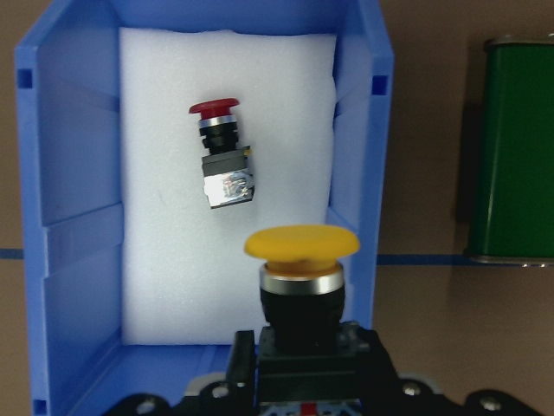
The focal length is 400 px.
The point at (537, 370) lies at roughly 389 millimeters from the camera.
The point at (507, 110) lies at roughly 286 millimeters from the camera.
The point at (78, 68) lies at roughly 258 millimeters from the camera.
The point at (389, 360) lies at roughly 133 millimeters from the camera.
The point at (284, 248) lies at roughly 135 millimeters from the camera.
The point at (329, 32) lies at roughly 313 millimeters from the camera.
